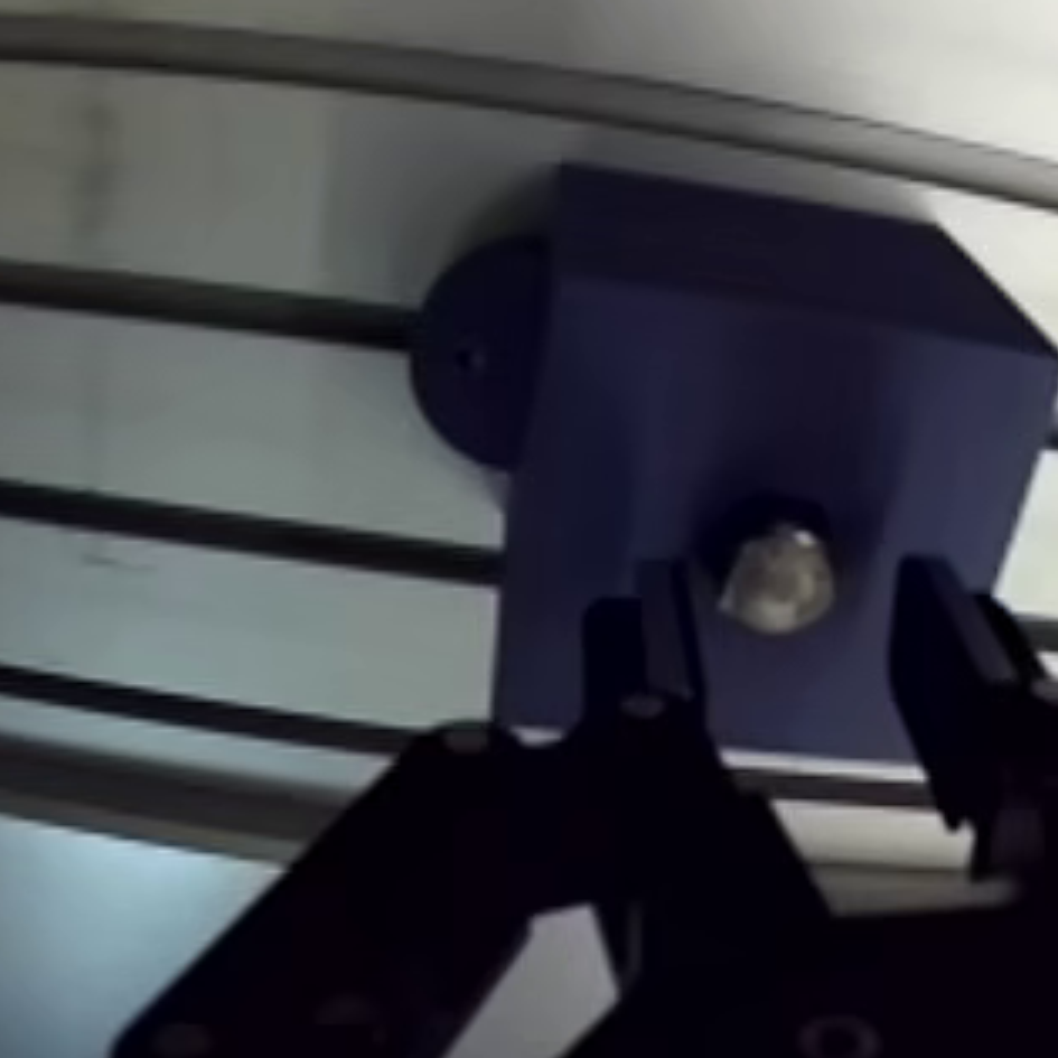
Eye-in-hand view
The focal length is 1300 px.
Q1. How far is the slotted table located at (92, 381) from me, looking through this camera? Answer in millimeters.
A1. 250 millimeters.

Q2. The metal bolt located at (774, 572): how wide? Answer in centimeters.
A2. 1.6 centimeters.

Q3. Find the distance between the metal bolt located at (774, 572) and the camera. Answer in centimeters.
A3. 18.1 centimeters.

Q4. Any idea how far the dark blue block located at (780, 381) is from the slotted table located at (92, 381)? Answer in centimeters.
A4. 14.6 centimeters.

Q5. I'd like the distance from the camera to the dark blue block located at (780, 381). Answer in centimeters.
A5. 17.8 centimeters.

